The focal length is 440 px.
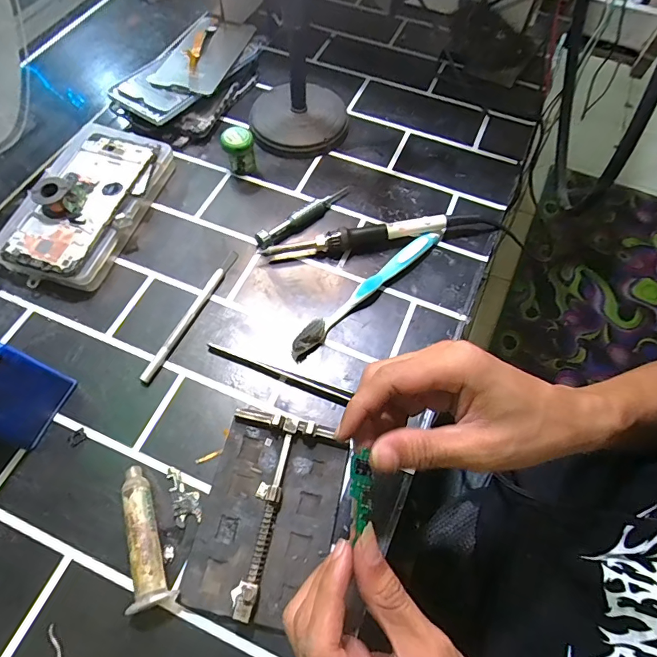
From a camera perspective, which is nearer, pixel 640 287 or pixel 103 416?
pixel 103 416

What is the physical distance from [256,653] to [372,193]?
393 mm

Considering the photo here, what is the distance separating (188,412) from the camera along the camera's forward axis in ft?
1.124

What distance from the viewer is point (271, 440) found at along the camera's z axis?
12.75 inches

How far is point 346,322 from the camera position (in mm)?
381

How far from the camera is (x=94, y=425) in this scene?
335 millimetres

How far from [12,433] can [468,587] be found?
0.411 metres

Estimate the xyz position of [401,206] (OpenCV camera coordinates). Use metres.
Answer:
(0.074, -0.123, 0.444)

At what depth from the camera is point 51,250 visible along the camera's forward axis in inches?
14.91

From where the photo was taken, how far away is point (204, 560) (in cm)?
28.8

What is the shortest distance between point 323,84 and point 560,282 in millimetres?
1131

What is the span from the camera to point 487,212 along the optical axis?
45.1cm

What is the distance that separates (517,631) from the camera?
39.7 cm

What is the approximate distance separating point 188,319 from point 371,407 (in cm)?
20.2

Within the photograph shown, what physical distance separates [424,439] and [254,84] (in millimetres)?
479

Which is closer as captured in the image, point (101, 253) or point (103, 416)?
point (103, 416)

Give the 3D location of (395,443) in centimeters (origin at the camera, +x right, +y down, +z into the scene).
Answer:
(3.4, 5.9, 22.6)

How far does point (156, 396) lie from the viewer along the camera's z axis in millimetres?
348

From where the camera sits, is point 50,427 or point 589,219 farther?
point 589,219

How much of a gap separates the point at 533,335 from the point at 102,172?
1.212 m

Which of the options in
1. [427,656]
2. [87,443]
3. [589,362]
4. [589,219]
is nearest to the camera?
[427,656]

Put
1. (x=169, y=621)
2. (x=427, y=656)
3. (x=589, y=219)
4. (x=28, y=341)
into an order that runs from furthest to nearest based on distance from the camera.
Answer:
1. (x=589, y=219)
2. (x=28, y=341)
3. (x=169, y=621)
4. (x=427, y=656)

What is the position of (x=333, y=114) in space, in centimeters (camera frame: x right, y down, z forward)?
(0.5, -23.6, 48.7)
